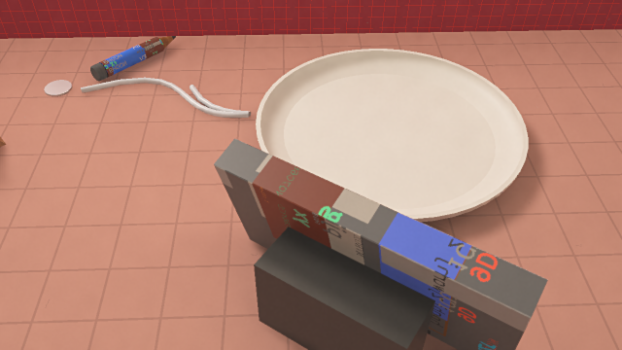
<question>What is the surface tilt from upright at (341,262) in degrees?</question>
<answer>90</answer>
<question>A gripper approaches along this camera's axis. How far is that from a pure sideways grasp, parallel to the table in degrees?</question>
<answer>43</answer>
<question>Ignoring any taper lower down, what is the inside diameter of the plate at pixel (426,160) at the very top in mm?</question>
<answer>204</answer>
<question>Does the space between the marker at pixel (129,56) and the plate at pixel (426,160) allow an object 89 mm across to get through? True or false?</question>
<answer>True.</answer>
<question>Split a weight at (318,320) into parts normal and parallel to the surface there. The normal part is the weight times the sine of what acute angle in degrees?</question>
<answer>0</answer>
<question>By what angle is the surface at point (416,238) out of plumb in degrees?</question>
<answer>75</answer>
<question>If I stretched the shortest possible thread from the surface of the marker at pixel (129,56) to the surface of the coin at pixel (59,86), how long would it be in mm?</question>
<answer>19</answer>
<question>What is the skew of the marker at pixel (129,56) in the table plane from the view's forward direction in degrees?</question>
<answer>43</answer>
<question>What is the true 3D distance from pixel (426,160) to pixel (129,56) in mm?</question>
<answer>284</answer>
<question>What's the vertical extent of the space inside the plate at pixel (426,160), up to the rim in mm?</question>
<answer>13</answer>
